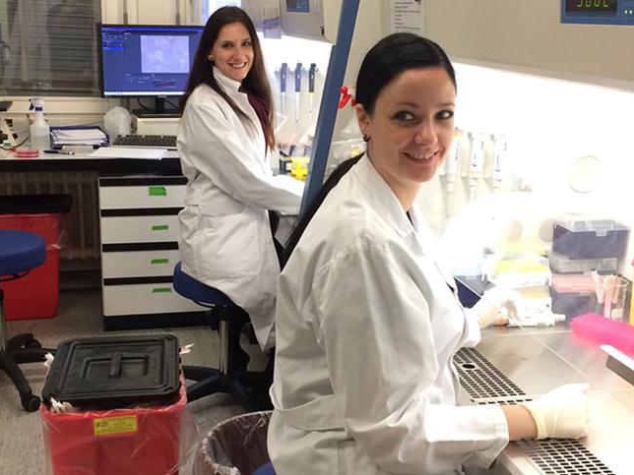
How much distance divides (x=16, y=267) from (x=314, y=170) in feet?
4.66

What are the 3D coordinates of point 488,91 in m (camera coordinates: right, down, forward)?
(0.44, -0.38, 2.00)

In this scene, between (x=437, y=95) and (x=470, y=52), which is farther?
(x=470, y=52)

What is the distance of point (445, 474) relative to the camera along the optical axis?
1265 mm

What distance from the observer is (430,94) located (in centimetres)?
124

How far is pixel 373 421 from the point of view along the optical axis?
45.2 inches

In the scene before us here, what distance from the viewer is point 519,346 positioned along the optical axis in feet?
5.10

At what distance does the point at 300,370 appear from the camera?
4.30 feet

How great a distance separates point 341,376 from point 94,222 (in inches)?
128

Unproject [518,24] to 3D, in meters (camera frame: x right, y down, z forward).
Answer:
(0.35, -0.38, 1.37)

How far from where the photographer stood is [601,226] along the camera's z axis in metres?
1.74

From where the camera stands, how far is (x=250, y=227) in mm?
2719

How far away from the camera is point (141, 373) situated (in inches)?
86.2

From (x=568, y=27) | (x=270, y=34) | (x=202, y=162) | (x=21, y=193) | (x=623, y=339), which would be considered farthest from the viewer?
(x=21, y=193)

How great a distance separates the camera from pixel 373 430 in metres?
1.14

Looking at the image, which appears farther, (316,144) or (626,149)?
(316,144)

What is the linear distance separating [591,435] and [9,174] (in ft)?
11.4

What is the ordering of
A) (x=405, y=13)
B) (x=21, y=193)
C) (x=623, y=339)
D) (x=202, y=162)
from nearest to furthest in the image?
(x=623, y=339)
(x=405, y=13)
(x=202, y=162)
(x=21, y=193)

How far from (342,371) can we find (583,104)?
974 mm

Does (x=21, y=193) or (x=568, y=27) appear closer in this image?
(x=568, y=27)

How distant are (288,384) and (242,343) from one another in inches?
87.9

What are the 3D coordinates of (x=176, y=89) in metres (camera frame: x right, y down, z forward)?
(-0.71, -0.75, 3.91)

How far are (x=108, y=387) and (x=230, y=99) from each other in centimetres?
114
